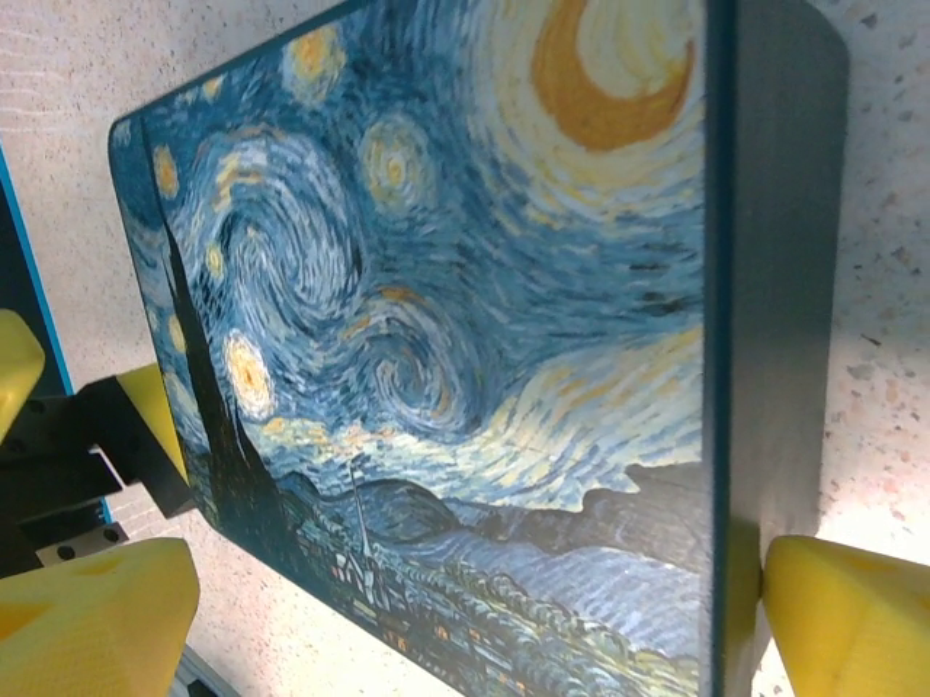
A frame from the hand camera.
The gripper, to aim squarely at the box at [465, 320], must move in the image up.
Measured along the approach axis, the fingertips are short of the box at [465, 320] by 11 mm.
